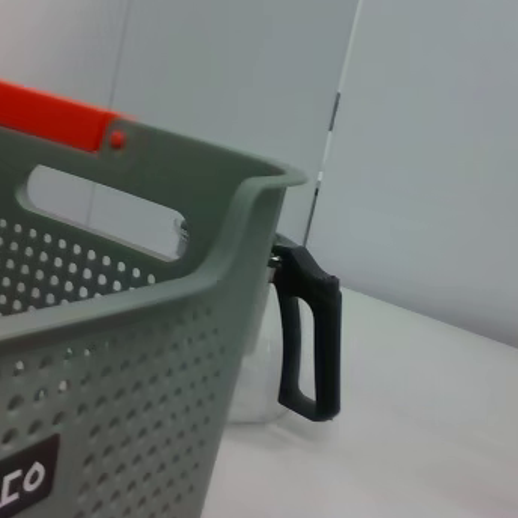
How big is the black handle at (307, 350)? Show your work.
True span ≈ 10.5 cm
Opposite edges: (307, 252), (307, 419)
Span in pixels = 419 − 252 = 167 px
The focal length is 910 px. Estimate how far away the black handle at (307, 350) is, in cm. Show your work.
Distance from the camera = focal length × true span ÷ span in pixels = 910 × 10.5 ÷ 167 = 57.2 cm
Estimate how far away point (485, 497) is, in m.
0.57
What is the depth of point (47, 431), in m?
0.28
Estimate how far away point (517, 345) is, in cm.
91.7
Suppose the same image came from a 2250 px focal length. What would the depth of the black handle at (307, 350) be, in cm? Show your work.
Distance from the camera = focal length × true span ÷ span in pixels = 2250 × 10.5 ÷ 167 = 141.5 cm
